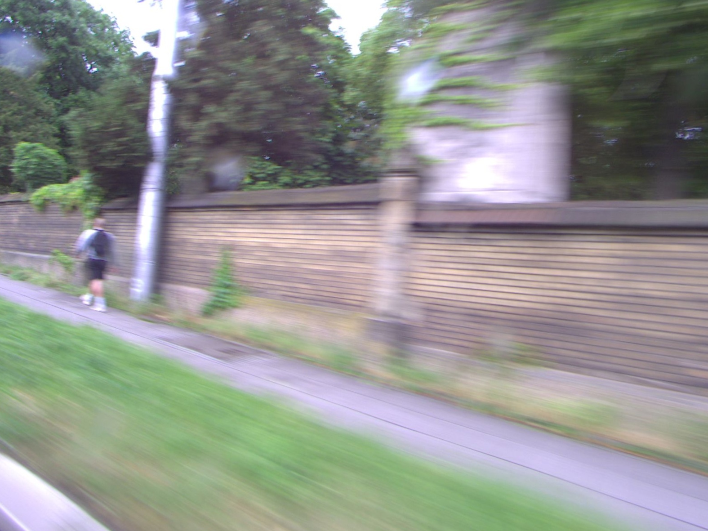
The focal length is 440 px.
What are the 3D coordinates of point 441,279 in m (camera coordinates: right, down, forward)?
(1.16, 0.19, 5.85)

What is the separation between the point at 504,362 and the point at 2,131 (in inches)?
1035

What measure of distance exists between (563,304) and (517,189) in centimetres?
157

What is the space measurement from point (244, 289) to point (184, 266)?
1.96 metres

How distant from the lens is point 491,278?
5487 millimetres

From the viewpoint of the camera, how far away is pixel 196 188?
350 inches

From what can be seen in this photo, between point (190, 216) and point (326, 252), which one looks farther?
point (190, 216)

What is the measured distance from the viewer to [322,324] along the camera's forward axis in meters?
6.85

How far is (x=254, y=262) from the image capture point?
793 cm

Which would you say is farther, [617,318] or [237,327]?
[237,327]

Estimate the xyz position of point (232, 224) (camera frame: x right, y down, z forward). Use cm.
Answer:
(-229, -74, 837)

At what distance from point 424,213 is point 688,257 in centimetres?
296

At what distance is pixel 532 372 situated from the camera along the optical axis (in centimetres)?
509

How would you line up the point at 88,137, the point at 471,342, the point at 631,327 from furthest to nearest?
the point at 88,137 > the point at 471,342 > the point at 631,327

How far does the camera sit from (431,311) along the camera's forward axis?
5.88 metres

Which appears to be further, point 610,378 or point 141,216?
point 141,216

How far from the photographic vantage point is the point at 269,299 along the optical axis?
7.65 m

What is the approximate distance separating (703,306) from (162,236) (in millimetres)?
9270

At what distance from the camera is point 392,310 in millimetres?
6010

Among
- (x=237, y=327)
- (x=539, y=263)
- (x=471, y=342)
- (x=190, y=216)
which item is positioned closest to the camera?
(x=539, y=263)

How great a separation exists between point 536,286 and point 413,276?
1.59 meters

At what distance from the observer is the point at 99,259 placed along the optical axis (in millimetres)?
8694

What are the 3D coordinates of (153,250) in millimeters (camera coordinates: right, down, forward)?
(-4149, -295, 9207)
